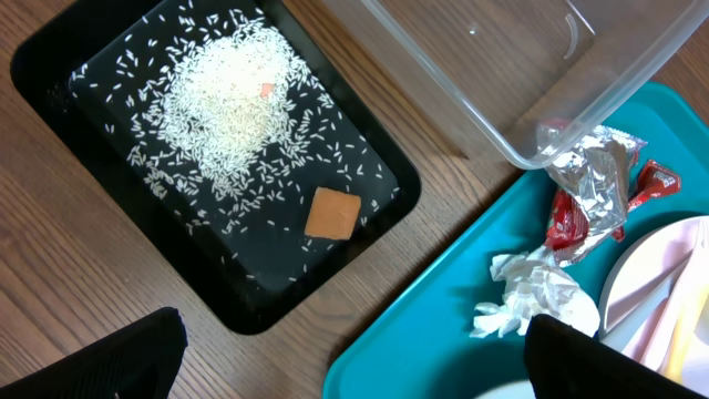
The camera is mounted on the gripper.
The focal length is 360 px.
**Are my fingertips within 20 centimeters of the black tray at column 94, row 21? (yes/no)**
no

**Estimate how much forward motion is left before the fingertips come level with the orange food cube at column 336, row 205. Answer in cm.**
18.3 centimeters ahead.

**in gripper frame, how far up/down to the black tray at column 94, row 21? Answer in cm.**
For the arm to point straight at the black tray at column 94, row 21, its up/down shift in the gripper's frame is 7.5 centimeters up.

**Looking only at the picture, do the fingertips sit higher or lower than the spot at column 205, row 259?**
In the picture, the fingertips appear lower than the spot at column 205, row 259.

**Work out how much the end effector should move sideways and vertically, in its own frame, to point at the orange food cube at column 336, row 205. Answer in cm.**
The gripper should go 1.5 centimeters left and 5.7 centimeters down.

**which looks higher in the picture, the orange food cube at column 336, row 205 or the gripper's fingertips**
The orange food cube at column 336, row 205 is higher in the picture.

